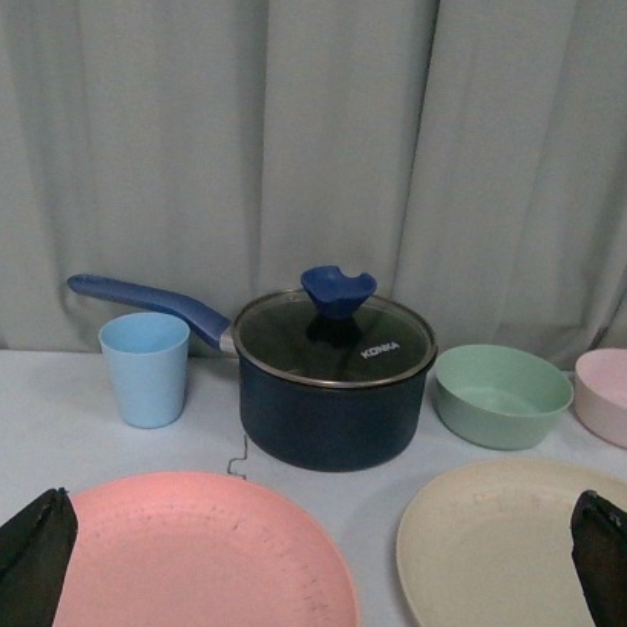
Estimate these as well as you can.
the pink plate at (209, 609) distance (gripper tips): 31.4 centimeters
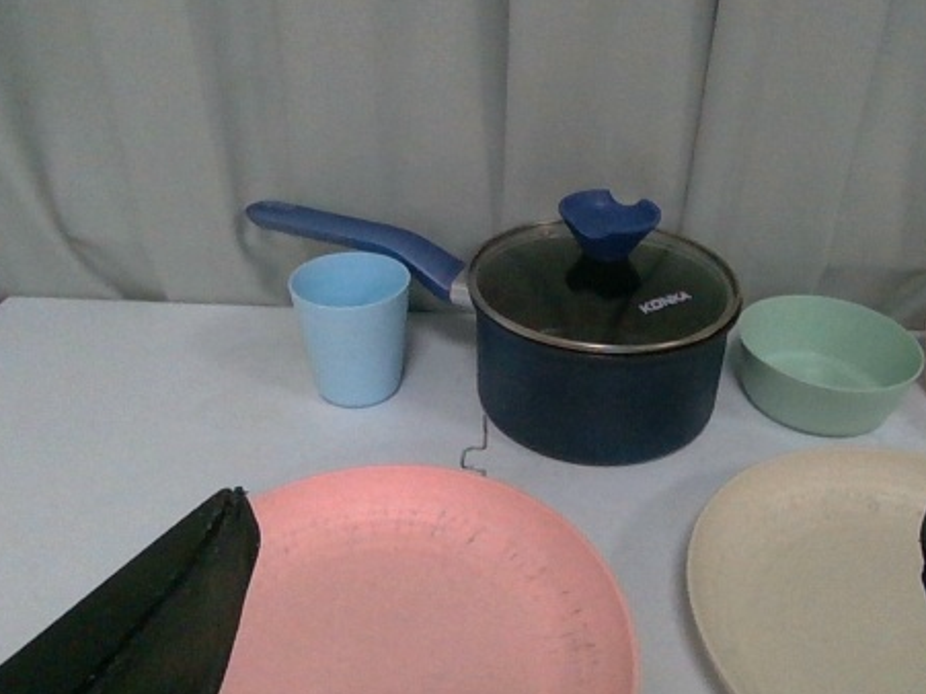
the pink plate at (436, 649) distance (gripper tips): 31.4 centimeters
